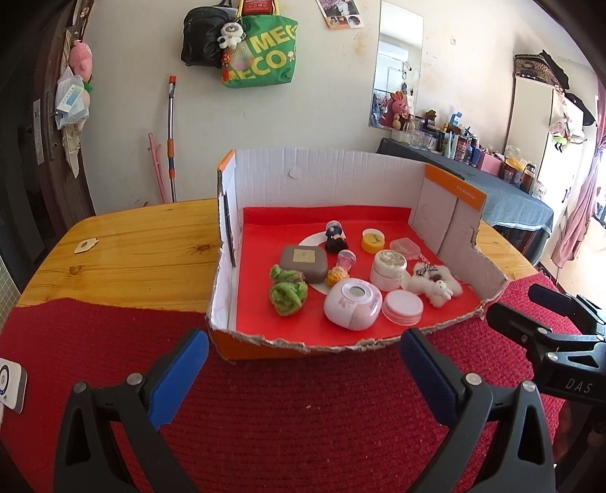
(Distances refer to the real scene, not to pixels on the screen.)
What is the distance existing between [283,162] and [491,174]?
1.48 m

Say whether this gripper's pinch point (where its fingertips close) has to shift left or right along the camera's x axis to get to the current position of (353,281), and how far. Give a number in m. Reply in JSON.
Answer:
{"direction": "right", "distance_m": 0.044}

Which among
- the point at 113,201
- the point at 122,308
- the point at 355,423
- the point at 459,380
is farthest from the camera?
the point at 113,201

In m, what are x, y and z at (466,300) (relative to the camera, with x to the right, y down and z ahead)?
(0.179, 0.041, 0.207)

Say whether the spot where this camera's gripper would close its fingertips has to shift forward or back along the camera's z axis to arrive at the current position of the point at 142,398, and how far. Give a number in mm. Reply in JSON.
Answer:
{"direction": "back", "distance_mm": 77}

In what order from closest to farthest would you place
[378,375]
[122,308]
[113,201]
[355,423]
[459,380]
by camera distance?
[459,380], [355,423], [378,375], [122,308], [113,201]

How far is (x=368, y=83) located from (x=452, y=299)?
1.25 meters

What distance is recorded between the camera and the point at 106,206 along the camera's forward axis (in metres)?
1.07

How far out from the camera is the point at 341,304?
0.18 meters

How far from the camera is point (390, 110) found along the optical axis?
1.04 meters

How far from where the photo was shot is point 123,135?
0.84m

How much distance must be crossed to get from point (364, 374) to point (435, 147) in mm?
1380

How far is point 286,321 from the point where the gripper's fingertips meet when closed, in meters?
0.06

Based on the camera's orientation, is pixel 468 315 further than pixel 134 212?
No

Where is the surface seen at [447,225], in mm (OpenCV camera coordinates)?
(193, -50, 266)

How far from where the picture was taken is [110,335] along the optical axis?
15.5cm

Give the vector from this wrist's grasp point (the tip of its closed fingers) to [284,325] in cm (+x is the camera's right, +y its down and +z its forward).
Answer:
(-1.6, 1.6, 5.5)

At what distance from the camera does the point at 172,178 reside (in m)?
1.00

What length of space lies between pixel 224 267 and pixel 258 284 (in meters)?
0.05

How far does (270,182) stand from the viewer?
28.5 cm

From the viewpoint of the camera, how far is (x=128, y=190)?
1.05 m

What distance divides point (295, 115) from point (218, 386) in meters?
1.22

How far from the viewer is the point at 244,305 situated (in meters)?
0.20

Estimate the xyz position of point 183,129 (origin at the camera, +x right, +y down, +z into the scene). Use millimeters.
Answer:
(-623, -689, 940)

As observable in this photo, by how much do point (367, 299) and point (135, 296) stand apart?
0.772 ft

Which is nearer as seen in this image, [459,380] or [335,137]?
[459,380]
